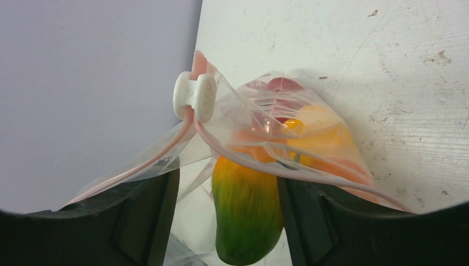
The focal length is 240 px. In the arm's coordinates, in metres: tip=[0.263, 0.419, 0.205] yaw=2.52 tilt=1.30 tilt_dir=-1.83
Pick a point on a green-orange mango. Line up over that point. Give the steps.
Green-orange mango: pixel (246, 210)
Going straight down, the gripper lands at: (365, 176)
Error right in the picture ≈ 0.023 m, ignoring height (the point only appears left of the landing spot because of the viewpoint)
Error up in the picture ≈ -0.028 m
Picture right, in the arm's axes = (cos(yaw), sin(yaw)) = (cos(2.52), sin(2.52)) = (-0.813, 0.582)
Picture up, in the arm's axes = (-sin(yaw), cos(yaw)) = (-0.582, -0.813)
Move = error right × picture right + error up × picture up = 0.023 × (-0.813, 0.582) + (-0.028) × (-0.582, -0.813) = (-0.002, 0.036) m
New position = tip + move = (0.263, 0.419) + (-0.002, 0.036) = (0.261, 0.455) m
Length of the move = √((-0.002)² + 0.036²) = 0.036 m
Already lined up (within 0.02 m)? 0.036 ≥ 0.02, so no
